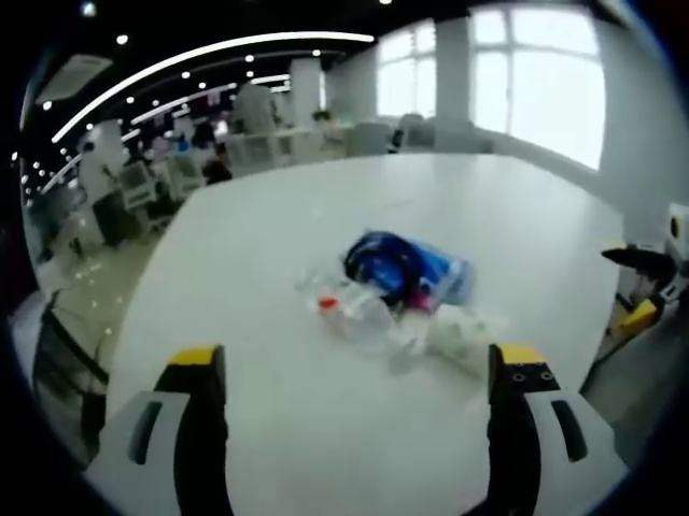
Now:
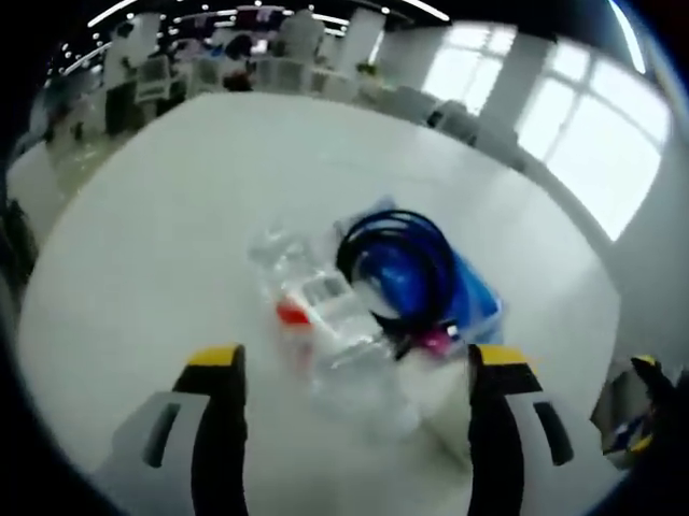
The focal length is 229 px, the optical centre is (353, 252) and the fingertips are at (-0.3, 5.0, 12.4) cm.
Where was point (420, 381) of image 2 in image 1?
[419, 326]
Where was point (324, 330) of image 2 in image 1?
[345, 303]
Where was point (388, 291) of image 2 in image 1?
[381, 282]
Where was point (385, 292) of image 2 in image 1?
[380, 283]
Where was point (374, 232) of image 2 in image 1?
[362, 252]
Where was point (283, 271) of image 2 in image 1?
[318, 285]
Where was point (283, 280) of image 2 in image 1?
[319, 288]
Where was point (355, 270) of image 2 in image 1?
[358, 277]
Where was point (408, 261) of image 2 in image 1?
[387, 262]
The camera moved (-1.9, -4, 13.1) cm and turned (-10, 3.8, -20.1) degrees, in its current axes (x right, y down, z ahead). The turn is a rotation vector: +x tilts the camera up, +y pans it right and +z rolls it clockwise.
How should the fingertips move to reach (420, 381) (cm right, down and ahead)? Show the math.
Same point in image 1: (419, 326)
Lens distortion: too large to triangulate
Depth by eye: about 16.5 cm
Right of the camera: about 5.6 cm
Down from the camera: about 10.8 cm
Offset = (right, down, depth) - fingertips = (5.6, 10.8, 16.5) - (-0.3, 5.0, 12.4) = (5.9, 5.8, 4.1) cm
If I closed now, would that point be between the fingertips? no
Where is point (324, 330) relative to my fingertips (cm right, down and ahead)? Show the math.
Same point in image 1: (345, 303)
Lens distortion: small
Without the rotation = (345, 303) rotated by (10, -3.8, 20.1) degrees = (320, 255)
Shift in y = 255 - 330 = -75 px
Pixels from centre = 255 - 252 = 3 px
Depth = (focal length * move down - pixels from centre * move ahead) / shift = (229 * (-4) - 3 * 13.1) / (-75) = (-916 - 39.3) / (-75) = -955.3 / (-75) = 12.7 cm
Right of the camera: about -1.7 cm
Down from the camera: about 4.5 cm
Offset = (right, down, depth) - fingertips = (-1.7, 4.5, 12.7) - (-0.3, 5.0, 12.4) = (-1.4, -0.5, 0.3) cm
If I closed now, would that point be between the fingertips? yes
